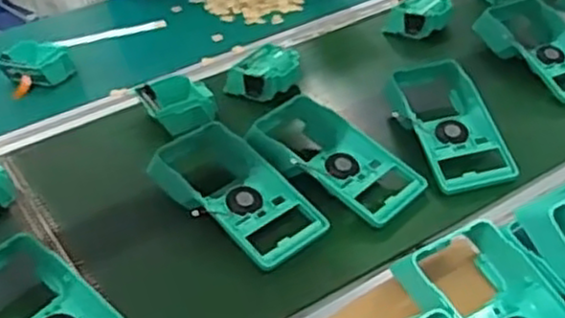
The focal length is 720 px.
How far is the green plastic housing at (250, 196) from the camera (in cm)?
68.6
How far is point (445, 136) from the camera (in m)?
0.744
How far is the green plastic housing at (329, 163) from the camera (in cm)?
72.3
